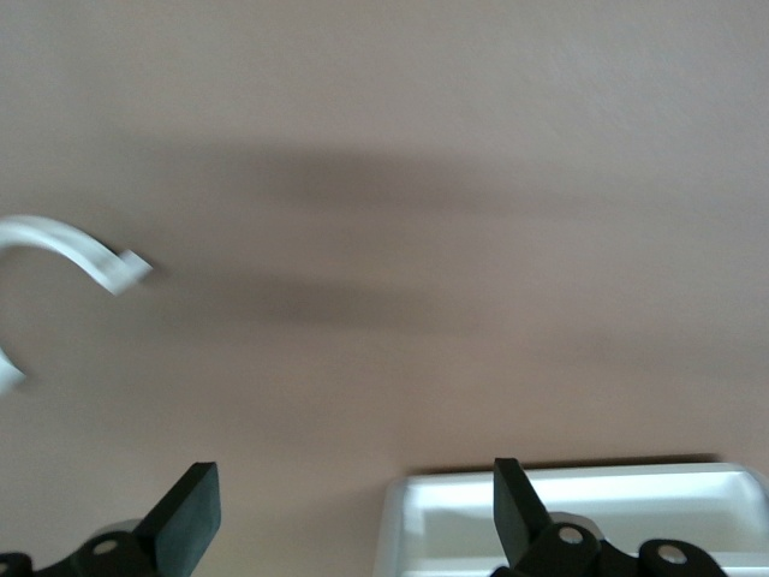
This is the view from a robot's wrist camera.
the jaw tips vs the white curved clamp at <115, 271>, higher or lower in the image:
lower
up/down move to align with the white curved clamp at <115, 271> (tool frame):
up 2.5 in
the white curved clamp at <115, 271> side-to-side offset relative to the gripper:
left 7.7 in
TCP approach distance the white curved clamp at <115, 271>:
7.5 in
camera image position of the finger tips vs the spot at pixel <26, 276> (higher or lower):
lower
